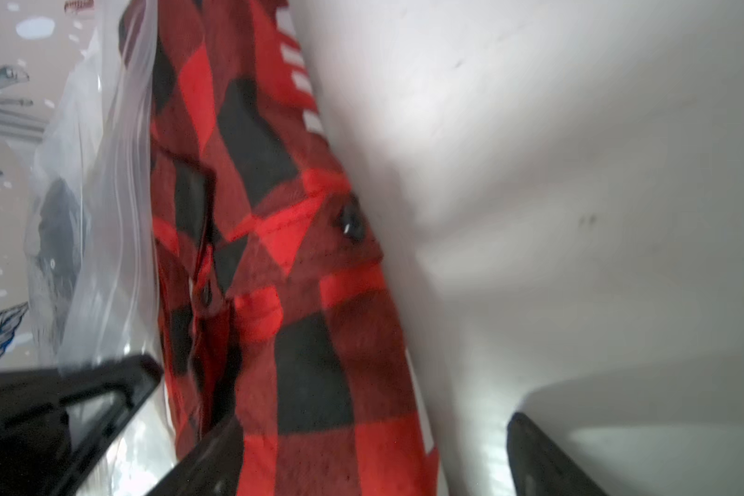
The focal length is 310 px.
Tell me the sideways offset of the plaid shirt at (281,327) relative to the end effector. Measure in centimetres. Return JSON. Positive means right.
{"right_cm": -3.3}
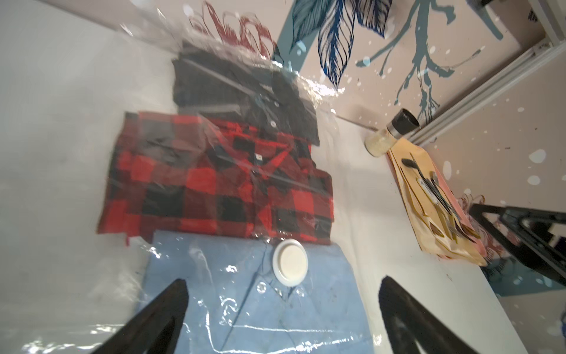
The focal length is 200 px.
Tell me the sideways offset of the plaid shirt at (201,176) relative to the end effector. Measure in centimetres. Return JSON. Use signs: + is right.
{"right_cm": -10.5}
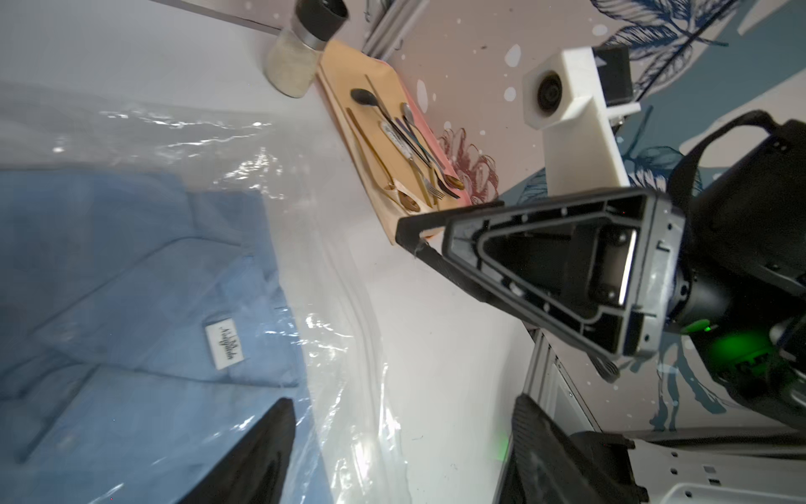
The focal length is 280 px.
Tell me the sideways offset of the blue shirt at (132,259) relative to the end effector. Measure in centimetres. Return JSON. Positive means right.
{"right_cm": -19.4}
